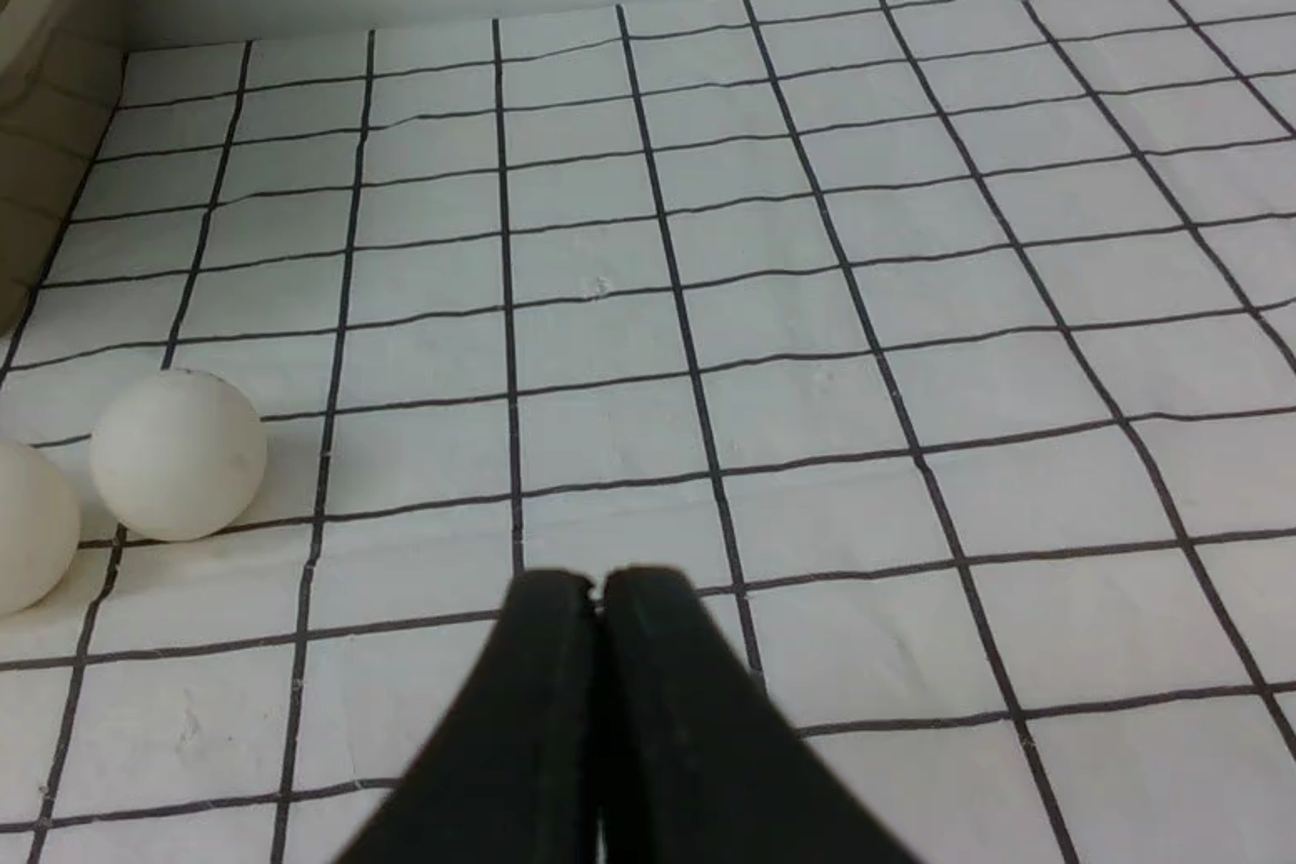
Q1. Hey, how wide's the table tennis ball at (179, 432)? Answer in millimeters. Leave out the unit.
A1. 40

Q2. If I'm looking through this camera, how far away is the table tennis ball at (179, 432)? Answer in millimeters. Leave out the unit.
A2. 349

